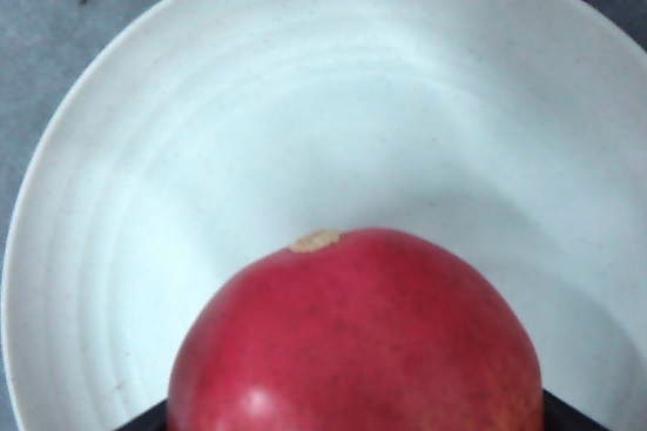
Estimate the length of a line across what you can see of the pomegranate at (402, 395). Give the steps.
Real size ~ 7.1 cm
Endpoints: (169, 395), (541, 395)
Size in pixels = 541 - 169 = 372 px
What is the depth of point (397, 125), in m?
0.160
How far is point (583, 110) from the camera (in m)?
0.141
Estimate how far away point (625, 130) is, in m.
0.137
